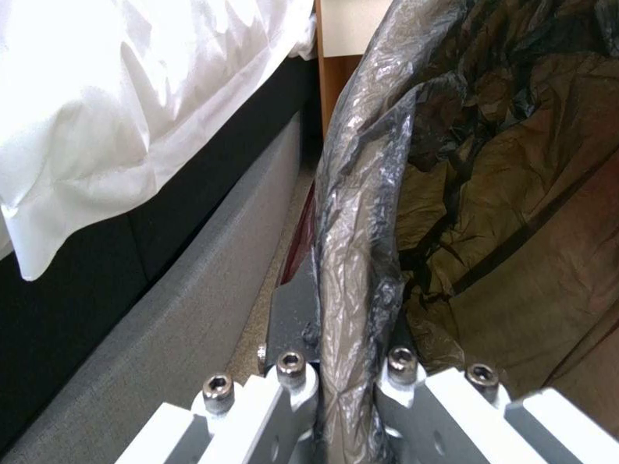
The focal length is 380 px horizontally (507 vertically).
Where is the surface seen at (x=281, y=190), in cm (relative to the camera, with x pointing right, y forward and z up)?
(-6.6, 89.4, 7.2)

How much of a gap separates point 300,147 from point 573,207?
3.066ft

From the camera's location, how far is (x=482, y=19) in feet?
0.499

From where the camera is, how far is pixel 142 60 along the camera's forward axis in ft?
1.264

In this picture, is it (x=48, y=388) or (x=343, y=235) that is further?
(x=48, y=388)

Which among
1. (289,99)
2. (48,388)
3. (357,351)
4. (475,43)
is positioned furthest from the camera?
(289,99)

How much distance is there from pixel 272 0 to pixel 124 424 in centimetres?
50.9

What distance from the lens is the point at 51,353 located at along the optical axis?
35.5 cm

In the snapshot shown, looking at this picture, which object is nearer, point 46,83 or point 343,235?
point 343,235

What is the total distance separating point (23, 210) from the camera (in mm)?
215

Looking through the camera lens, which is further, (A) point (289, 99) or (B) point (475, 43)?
(A) point (289, 99)

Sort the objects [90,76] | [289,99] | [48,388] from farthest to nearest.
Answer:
[289,99]
[48,388]
[90,76]

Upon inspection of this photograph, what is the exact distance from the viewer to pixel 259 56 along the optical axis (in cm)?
61.0

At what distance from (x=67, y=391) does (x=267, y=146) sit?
1.745 feet

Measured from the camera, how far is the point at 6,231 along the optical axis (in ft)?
0.746

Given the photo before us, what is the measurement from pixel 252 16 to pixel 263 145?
0.837 feet

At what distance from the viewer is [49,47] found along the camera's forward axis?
0.779 feet

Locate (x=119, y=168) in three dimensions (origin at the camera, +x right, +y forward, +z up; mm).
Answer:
(-170, 333, 43)

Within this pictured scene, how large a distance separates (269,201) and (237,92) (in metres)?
0.255

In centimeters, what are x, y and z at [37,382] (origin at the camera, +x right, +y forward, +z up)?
(-25.7, 34.5, -10.7)

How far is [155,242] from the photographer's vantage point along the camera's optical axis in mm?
494

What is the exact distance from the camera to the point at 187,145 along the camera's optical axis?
1.553ft

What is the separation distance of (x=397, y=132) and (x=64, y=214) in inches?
9.86
